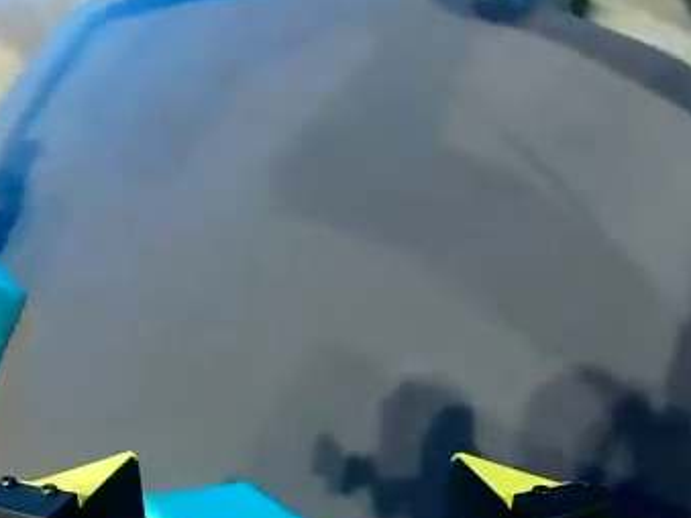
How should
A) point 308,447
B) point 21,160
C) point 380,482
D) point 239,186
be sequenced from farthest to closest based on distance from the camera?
point 21,160 > point 239,186 > point 308,447 > point 380,482

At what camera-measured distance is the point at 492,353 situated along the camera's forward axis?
0.32 m

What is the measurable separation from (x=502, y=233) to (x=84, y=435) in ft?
1.53

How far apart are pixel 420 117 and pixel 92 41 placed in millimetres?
752

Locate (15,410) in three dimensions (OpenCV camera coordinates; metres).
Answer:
(-0.425, 0.190, 0.412)

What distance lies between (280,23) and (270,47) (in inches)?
2.23

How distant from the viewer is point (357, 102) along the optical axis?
45.1 centimetres

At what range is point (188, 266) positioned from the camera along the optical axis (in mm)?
421

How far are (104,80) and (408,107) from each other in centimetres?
54.5

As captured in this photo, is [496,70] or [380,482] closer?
[380,482]

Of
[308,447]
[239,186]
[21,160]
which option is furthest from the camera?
[21,160]

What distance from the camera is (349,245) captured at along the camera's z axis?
387 millimetres

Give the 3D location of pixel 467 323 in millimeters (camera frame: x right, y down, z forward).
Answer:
(99, 50, 336)

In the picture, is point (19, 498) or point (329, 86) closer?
point (19, 498)

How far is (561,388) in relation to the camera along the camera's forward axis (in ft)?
0.98

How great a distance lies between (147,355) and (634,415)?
452mm

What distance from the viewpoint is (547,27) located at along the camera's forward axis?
1.443 feet

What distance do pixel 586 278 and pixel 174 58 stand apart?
628 millimetres

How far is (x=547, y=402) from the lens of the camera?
29.7 cm

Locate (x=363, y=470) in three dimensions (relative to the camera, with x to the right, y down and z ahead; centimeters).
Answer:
(1.7, 16.4, 30.9)

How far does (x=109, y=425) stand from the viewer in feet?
1.23

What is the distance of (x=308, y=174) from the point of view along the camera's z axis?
429mm
